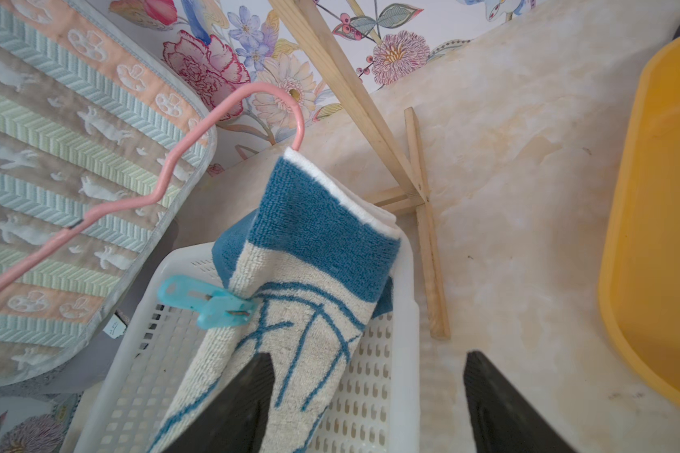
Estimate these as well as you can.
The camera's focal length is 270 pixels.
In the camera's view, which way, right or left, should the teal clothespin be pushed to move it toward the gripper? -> right
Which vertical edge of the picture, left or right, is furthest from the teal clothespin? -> right
